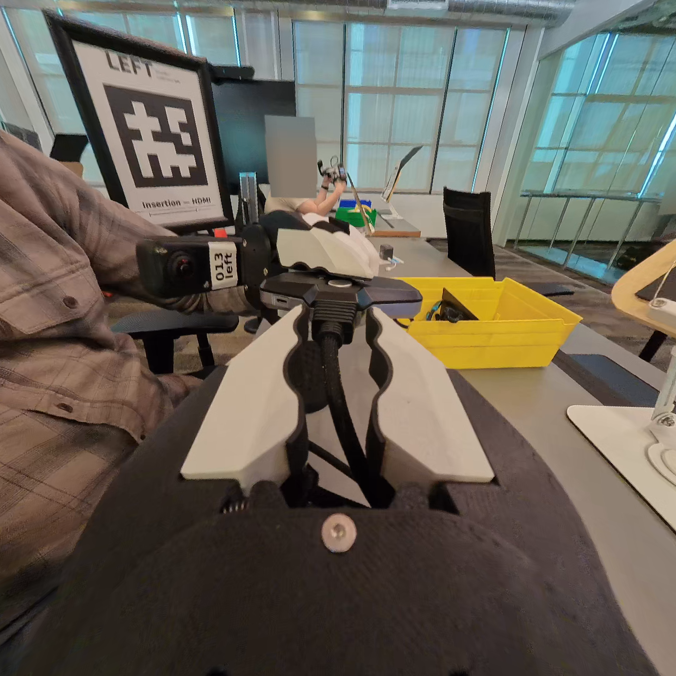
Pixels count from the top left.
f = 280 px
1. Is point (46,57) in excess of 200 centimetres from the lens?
yes
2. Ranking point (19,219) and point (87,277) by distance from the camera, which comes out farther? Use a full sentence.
Depth comparison of point (19,219) and point (87,277): the farther is point (87,277).
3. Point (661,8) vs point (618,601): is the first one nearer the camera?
no
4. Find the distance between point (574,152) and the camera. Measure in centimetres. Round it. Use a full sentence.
The distance between the lens and point (574,152) is 436 centimetres.
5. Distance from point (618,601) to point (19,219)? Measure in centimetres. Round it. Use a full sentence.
Point (618,601) lies at a distance from point (19,219) of about 62 centimetres.
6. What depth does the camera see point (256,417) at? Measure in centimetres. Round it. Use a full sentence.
The camera's distance to point (256,417) comes out to 8 centimetres.
